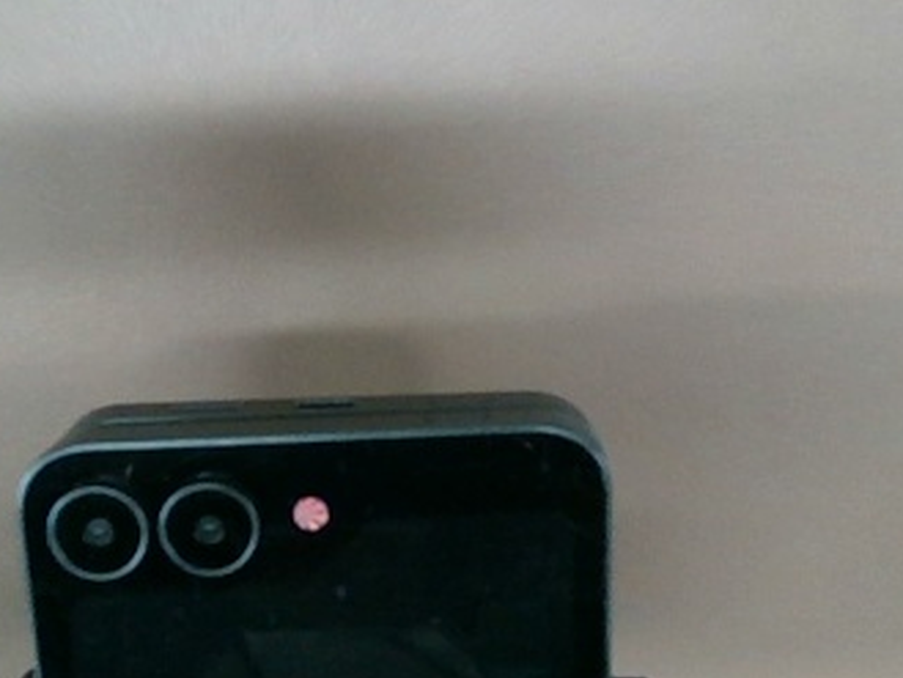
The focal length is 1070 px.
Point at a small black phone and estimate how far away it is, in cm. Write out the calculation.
Pixel: (322, 616)
Edge pixels: (39, 675), (607, 675)
Size in pixels = 607 - 39 = 568 px
Real size: about 7.1 cm
Depth = focal length * real size / size in pixels = 1070 * 7.1 / 568 = 13.4 cm
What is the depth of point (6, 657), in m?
0.23
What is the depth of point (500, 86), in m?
0.20
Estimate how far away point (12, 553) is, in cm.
22.2
